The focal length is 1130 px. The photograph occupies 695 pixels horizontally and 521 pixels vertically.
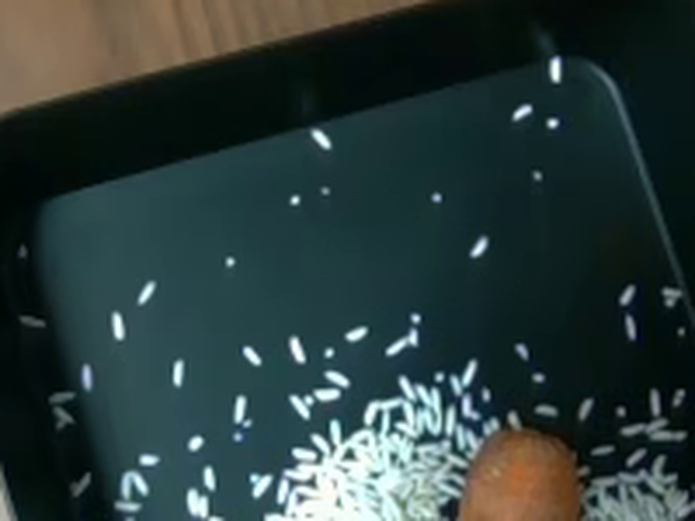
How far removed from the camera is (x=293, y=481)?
275mm

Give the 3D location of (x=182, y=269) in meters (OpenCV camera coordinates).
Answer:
(-0.041, 0.003, 0.280)

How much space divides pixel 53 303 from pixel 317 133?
7.9 centimetres

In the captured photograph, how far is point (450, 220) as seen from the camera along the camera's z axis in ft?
0.960

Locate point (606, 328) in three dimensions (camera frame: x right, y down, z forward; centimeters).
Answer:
(6.7, 1.8, 29.4)

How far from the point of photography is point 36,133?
249 mm

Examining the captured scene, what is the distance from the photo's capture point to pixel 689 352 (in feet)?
0.973

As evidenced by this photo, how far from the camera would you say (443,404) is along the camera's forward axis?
0.931 feet

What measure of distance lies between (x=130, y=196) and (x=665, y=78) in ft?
0.448

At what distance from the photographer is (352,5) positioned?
30.0 cm

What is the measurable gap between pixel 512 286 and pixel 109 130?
10.8 cm

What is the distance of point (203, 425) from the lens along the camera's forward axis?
274 millimetres

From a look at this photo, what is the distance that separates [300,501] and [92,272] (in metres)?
0.076

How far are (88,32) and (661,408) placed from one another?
175 millimetres

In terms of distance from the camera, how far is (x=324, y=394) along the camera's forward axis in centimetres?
28.0

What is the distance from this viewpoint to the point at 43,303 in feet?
0.895

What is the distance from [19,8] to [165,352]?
0.310 feet

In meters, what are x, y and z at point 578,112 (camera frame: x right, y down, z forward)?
(0.060, -0.038, 0.303)

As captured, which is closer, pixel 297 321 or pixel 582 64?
pixel 297 321
